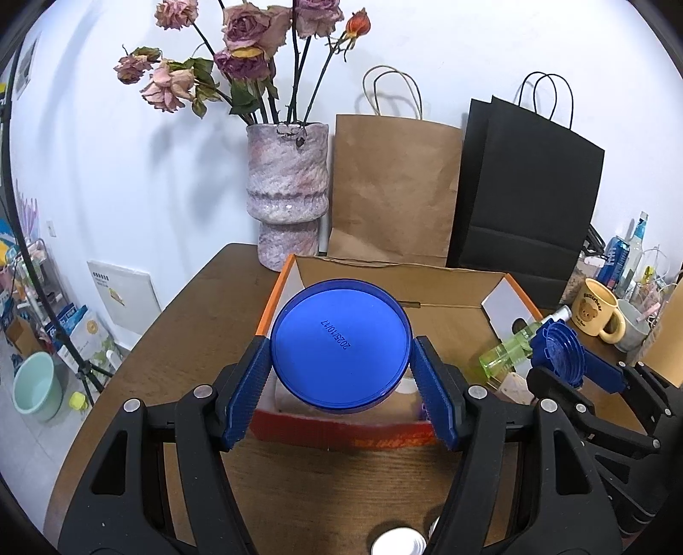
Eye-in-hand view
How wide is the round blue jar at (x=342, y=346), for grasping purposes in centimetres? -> around 6.2 cm
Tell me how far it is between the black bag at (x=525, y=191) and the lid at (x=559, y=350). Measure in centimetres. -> around 27.9 cm
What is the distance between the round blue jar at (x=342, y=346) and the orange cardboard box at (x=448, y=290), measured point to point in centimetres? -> around 29.8 cm
